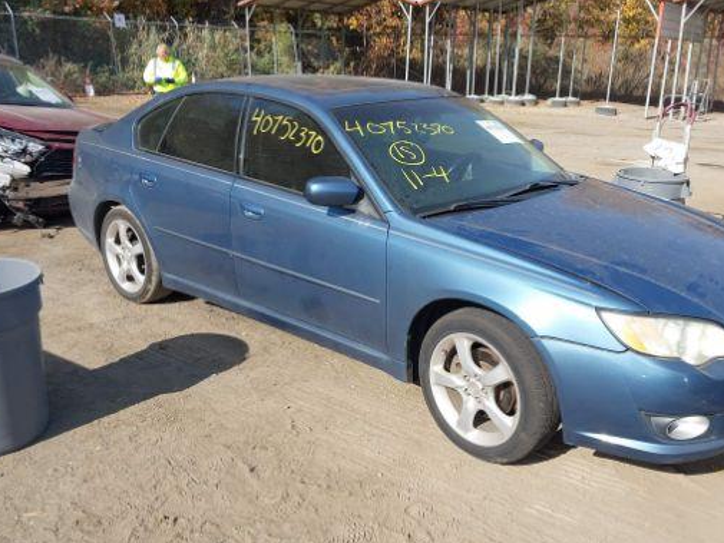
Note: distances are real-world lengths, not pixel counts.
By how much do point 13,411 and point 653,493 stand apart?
284 cm

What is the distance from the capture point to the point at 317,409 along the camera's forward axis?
3.89 metres

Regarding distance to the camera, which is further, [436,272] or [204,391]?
[204,391]

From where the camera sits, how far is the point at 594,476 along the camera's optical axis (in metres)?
3.28

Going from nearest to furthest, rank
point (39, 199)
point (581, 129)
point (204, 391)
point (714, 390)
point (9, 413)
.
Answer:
point (714, 390)
point (9, 413)
point (204, 391)
point (39, 199)
point (581, 129)

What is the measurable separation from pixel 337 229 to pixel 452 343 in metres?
0.84

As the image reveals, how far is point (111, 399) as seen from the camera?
401 cm

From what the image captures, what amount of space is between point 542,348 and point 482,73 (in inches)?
1173

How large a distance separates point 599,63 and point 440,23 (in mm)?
6743

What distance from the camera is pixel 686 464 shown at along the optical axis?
3.33 metres

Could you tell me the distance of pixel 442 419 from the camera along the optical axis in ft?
11.6

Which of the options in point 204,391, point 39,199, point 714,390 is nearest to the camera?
point 714,390

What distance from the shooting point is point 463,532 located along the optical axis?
292 cm

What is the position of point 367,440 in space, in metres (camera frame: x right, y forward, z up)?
(0.03, 3.59, -0.81)

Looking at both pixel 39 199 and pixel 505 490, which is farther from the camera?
pixel 39 199

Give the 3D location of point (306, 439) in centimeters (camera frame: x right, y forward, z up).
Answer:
(-27, 361, -81)

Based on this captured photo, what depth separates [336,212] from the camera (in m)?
3.80

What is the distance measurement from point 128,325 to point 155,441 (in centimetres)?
157

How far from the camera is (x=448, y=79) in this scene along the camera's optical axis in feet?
87.0

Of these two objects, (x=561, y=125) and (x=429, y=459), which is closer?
(x=429, y=459)

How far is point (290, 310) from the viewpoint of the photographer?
4.13 meters

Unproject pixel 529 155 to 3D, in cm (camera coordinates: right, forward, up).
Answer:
(103, 453, 71)

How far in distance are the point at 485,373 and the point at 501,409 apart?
20cm
